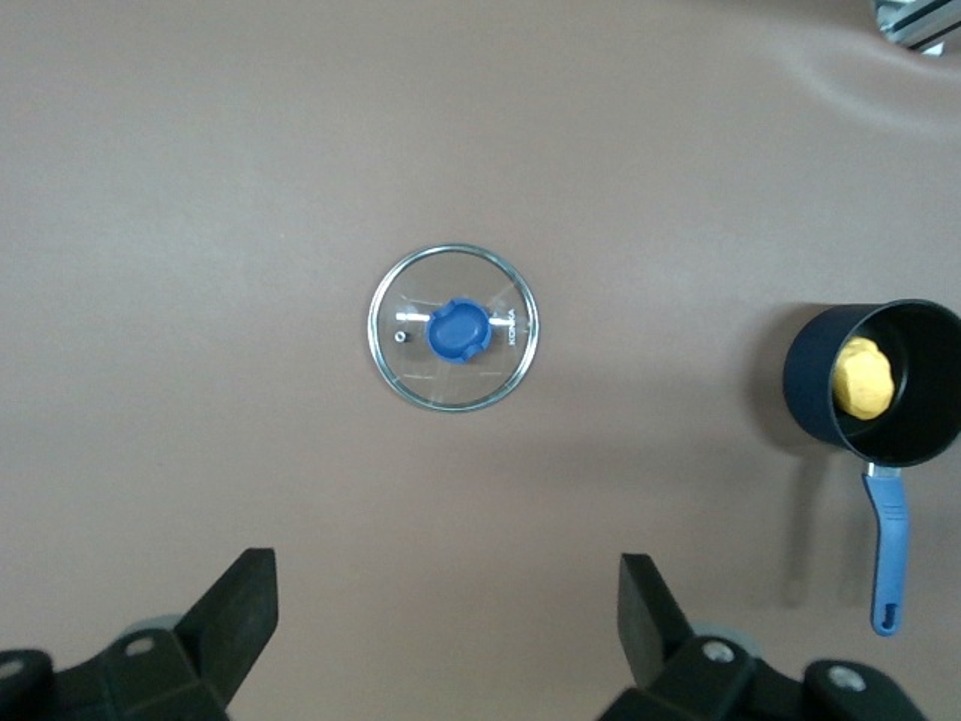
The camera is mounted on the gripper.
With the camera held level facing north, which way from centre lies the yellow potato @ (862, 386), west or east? east
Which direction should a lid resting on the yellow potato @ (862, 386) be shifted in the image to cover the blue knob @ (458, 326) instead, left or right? left
